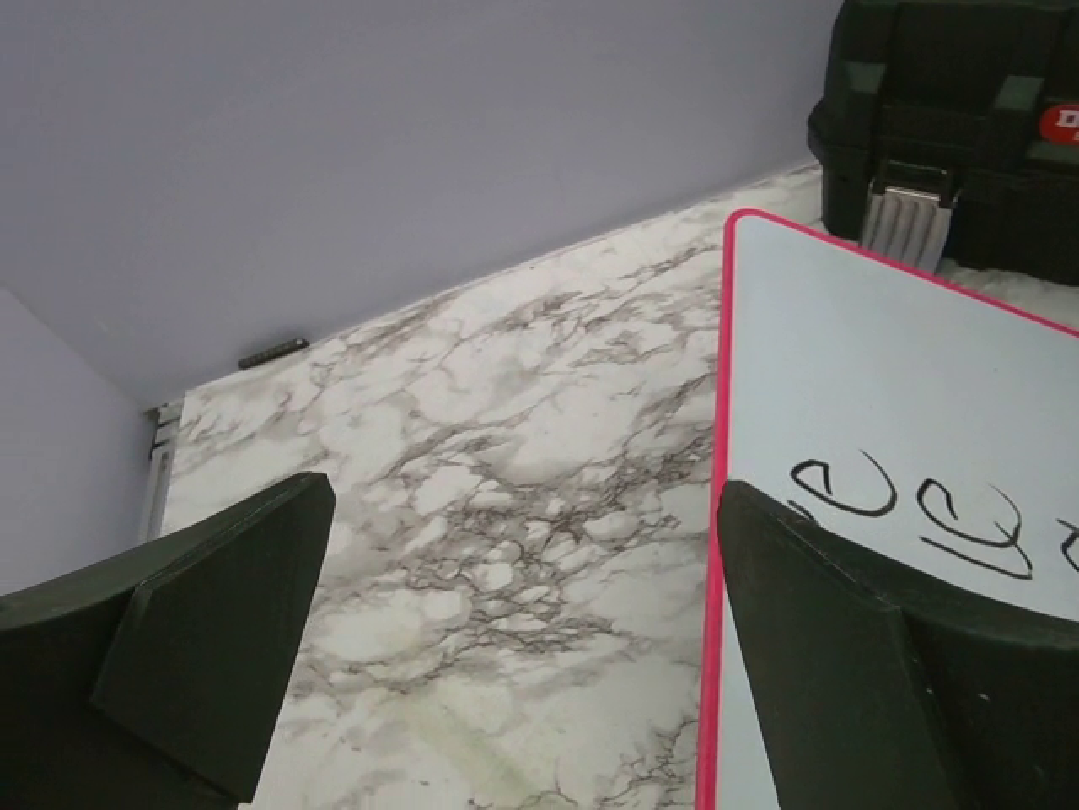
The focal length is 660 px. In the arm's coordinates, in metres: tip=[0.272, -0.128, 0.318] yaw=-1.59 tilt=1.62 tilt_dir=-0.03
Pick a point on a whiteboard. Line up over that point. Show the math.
Whiteboard: pixel (897, 405)
Where the gripper would land: (653, 804)
Error right in the picture ~ 0.158 m
Error up in the picture ~ 0.148 m
Picture right, in the arm's axes = (cos(yaw), sin(yaw)) = (cos(-1.59), sin(-1.59)) = (-0.019, -1.000)
Picture up, in the arm's axes = (-sin(yaw), cos(yaw)) = (1.000, -0.019)
Move = error right * picture right + error up * picture up = 0.158 * (-0.019, -1.000) + 0.148 * (1.000, -0.019) = (0.145, -0.161) m
Target = tip + move = (0.272, -0.128) + (0.145, -0.161) = (0.417, -0.289) m
Distance to move = sqrt(0.145**2 + (-0.161)**2) = 0.217 m
Lined up before moving (within 0.02 m)? 0.217 >= 0.02, so no
